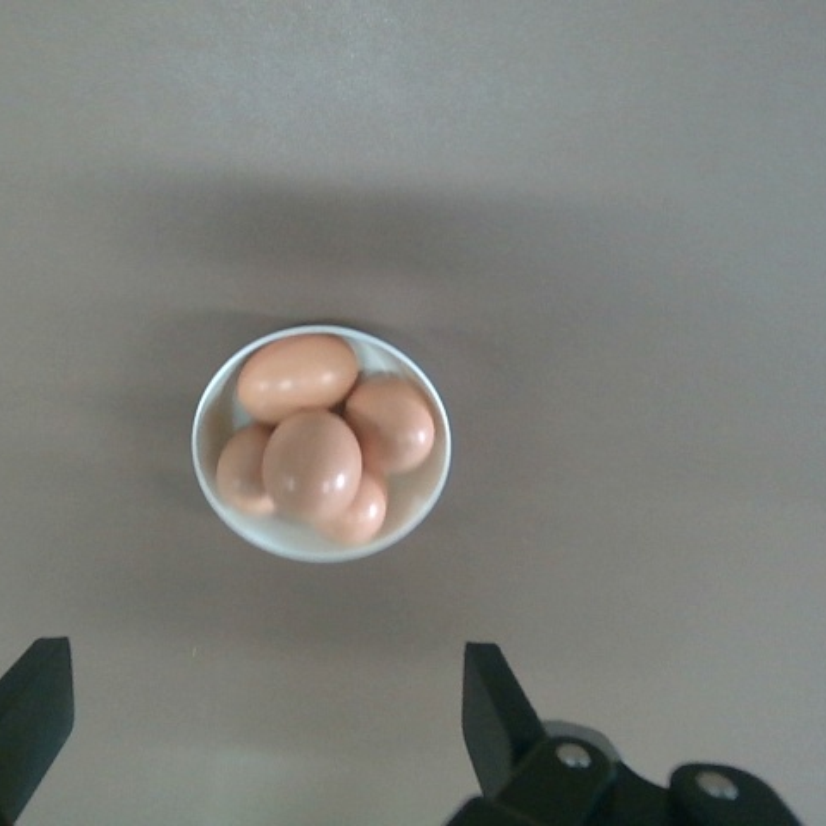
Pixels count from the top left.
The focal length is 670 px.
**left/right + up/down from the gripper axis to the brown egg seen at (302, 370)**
Right 0.004 m, then up 0.064 m

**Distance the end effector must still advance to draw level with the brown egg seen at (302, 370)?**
0.146 m

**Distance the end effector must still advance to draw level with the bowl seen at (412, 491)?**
0.161 m

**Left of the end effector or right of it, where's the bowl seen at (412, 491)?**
Right

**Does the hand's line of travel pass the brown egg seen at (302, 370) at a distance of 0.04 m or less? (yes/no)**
No

